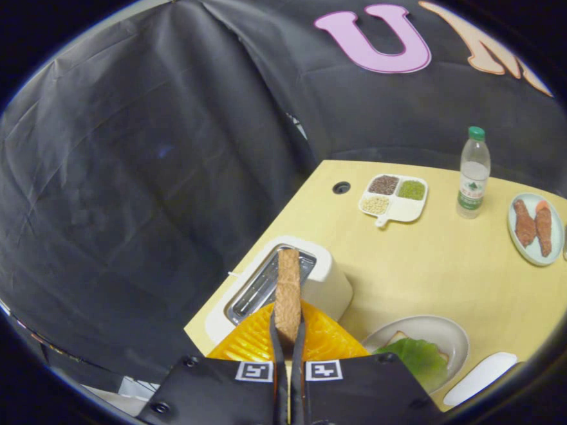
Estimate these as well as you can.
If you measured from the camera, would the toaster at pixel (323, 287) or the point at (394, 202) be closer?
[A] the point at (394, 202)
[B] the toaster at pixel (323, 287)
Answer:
[B]
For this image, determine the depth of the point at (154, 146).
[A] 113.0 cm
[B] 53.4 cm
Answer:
[B]
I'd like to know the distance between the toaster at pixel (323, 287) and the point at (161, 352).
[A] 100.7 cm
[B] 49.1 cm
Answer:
[A]
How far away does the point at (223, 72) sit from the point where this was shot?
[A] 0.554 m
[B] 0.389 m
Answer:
[A]
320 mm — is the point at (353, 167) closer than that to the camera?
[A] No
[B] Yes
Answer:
[A]
